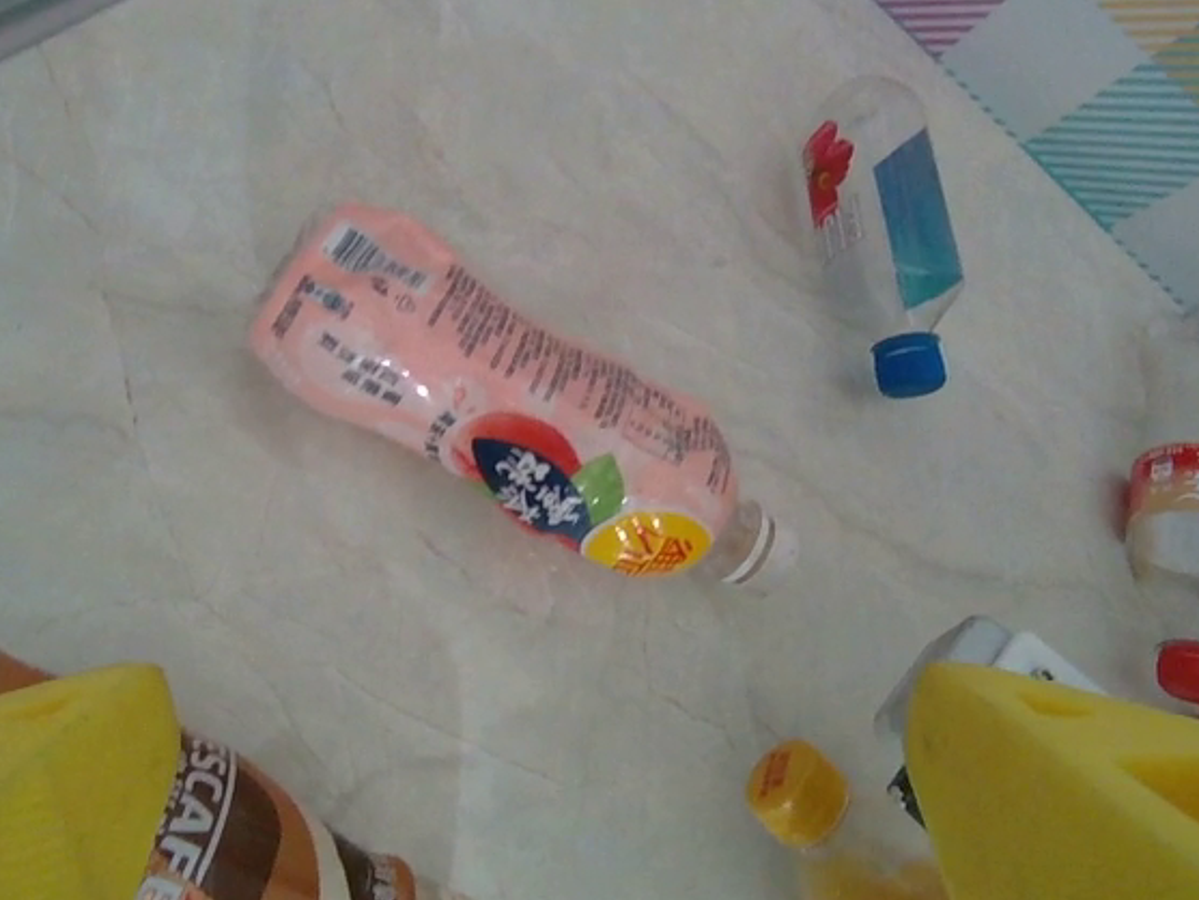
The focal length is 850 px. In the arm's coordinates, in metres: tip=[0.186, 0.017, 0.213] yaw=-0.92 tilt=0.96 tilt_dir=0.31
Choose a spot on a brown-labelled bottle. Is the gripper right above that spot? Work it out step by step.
Brown-labelled bottle: pixel (224, 840)
Spot straight below the gripper: (259, 754)
Offset right in the picture ≈ -0.014 m
Offset up in the picture ≈ -0.021 m
Picture right, in the arm's axes = (cos(yaw), sin(yaw)) = (cos(-0.92), sin(-0.92)) = (0.606, -0.796)
Picture up, in the arm's axes = (-sin(yaw), cos(yaw)) = (0.796, 0.606)
Move = offset right × picture right + offset up × picture up = -0.014 × (0.606, -0.796) + (-0.021) × (0.796, 0.606) = (-0.025, -0.002) m
New position = tip + move = (0.186, 0.017) + (-0.025, -0.002) = (0.161, 0.015) m
Distance to move = √((-0.025)² + (-0.002)²) = 0.025 m
Lined up (within 0.02 m)? 0.025 ≥ 0.02, so no
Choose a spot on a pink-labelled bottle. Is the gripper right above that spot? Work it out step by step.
Pink-labelled bottle: pixel (504, 410)
Spot straight below the gripper: (259, 754)
Offset right in the picture ≈ 0.056 m
Offset up in the picture ≈ 0.101 m
Picture right, in the arm's axes = (cos(yaw), sin(yaw)) = (cos(-0.92), sin(-0.92)) = (0.606, -0.796)
Picture up, in the arm's axes = (-sin(yaw), cos(yaw)) = (0.796, 0.606)
Move = offset right × picture right + offset up × picture up = 0.056 × (0.606, -0.796) + 0.101 × (0.796, 0.606) = (0.114, 0.017) m
New position = tip + move = (0.186, 0.017) + (0.114, 0.017) = (0.300, 0.034) m
Distance to move = √(0.114² + 0.017²) = 0.115 m
Lined up (within 0.02 m)? 0.115 ≥ 0.02, so no
